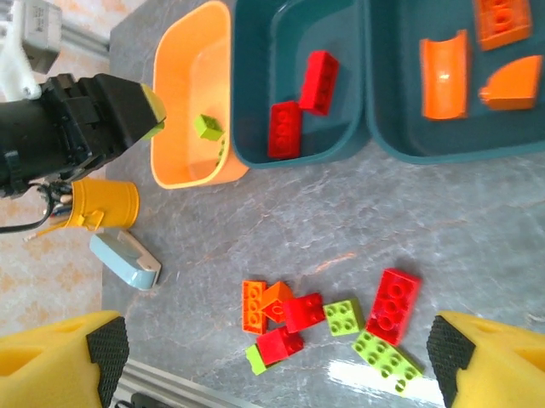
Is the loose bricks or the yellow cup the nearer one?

loose bricks

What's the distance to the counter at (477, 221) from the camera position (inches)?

11.3

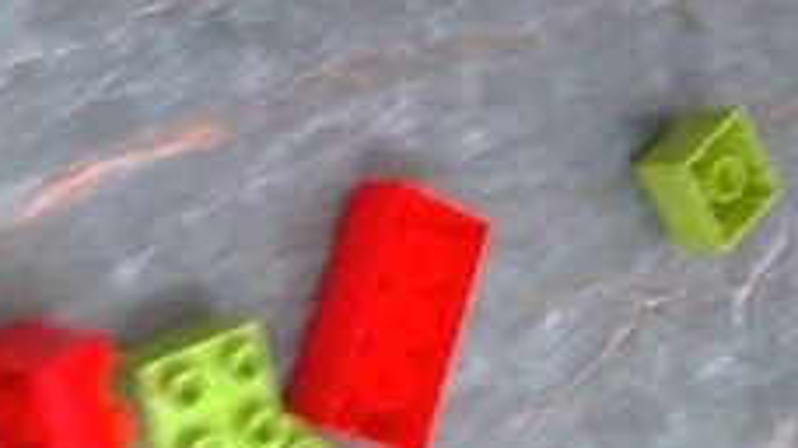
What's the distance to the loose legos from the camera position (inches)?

13.5

